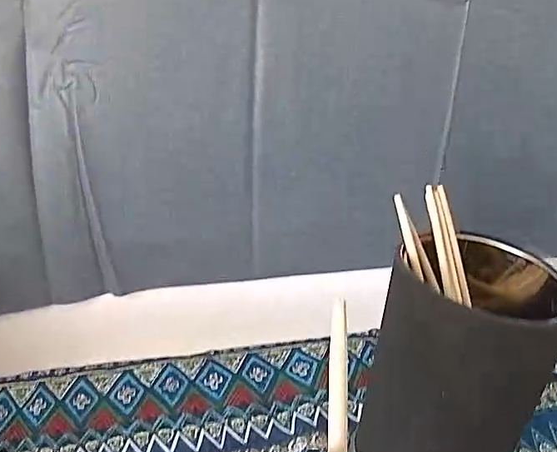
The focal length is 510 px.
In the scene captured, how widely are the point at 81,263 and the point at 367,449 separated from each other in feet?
1.052

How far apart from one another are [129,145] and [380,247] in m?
0.282

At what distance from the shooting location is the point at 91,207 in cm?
44.9

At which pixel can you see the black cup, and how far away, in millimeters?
(459, 383), 230 millimeters

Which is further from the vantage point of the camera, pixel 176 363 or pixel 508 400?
pixel 176 363

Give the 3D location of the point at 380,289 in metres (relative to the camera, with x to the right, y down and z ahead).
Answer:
(0.112, 0.069, 0.557)

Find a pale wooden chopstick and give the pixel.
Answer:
(337,383)

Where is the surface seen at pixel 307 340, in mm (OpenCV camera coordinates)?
(27, 108, 478)

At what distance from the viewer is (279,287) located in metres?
0.531

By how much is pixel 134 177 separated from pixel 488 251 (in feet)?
0.998

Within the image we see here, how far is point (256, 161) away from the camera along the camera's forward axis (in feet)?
1.545

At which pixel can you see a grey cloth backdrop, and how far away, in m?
[290, 47], 0.432 m

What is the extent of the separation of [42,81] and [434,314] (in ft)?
1.181

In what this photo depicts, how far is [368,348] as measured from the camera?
0.440 m

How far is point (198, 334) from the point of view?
19.62 inches

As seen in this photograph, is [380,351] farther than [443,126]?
No

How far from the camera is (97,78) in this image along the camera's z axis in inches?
15.92

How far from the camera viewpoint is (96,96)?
1.347 ft

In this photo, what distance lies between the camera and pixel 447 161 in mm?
518

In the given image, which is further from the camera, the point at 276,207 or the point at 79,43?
the point at 276,207
